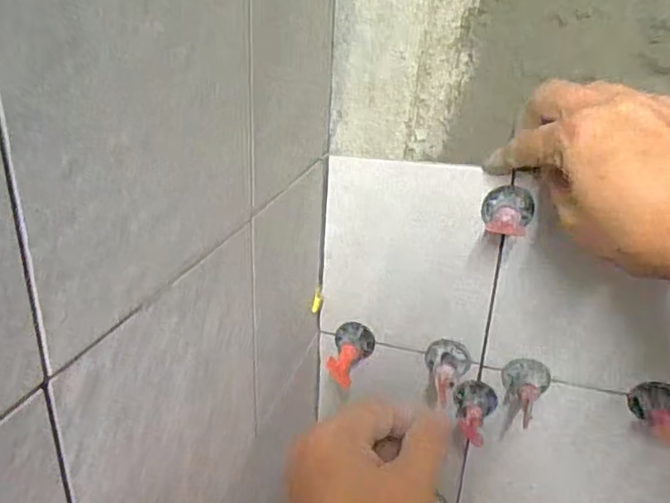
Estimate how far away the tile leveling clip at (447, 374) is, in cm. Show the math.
Edges: (443, 338), (443, 408)
Physical span ≈ 5.2 cm
Span in the image = 408 − 338 = 70 px
Focal length ≈ 550 px
Distance from the camera = focal length × physical span ÷ span in the image = 550 × 5.2 ÷ 70 = 40.9 cm
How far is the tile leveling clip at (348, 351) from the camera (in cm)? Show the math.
Edges: (366, 325), (330, 377)
Physical span ≈ 5.0 cm
Span in the image = √((366 − 330)² + (377 − 325)²) = 63 px
Distance from the camera = focal length × physical span ÷ span in the image = 550 × 5.0 ÷ 63 = 43.7 cm
